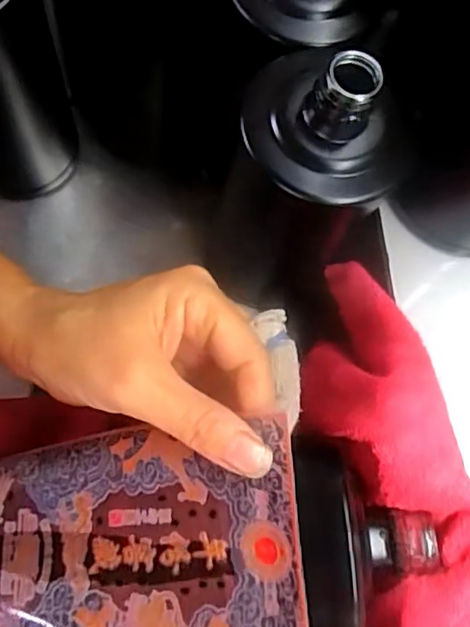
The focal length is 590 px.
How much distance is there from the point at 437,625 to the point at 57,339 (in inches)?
7.06

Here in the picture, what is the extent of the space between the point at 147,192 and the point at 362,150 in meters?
0.205

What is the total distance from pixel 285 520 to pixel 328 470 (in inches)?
1.46

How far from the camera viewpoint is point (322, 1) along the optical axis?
269mm

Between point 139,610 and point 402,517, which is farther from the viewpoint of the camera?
point 402,517

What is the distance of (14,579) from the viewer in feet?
0.764

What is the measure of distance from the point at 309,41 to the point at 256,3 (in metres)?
0.032

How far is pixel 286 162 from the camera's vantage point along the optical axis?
252 mm

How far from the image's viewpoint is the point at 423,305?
14.54 inches

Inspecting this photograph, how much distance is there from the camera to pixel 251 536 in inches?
8.79

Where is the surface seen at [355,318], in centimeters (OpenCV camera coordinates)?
(6.1, 0.1, 30.7)

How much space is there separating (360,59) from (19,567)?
241 millimetres

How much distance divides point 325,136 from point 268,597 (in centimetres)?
18.1

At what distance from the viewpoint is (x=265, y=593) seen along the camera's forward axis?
21.9 cm

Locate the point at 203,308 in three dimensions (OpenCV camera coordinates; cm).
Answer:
(-1.3, -0.3, 23.0)

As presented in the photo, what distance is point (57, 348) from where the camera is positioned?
0.223 meters

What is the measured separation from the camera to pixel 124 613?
225 mm

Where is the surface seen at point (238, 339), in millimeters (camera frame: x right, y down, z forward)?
(0, 9, 230)

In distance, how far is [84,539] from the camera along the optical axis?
23.3 centimetres

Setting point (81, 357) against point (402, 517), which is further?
point (402, 517)
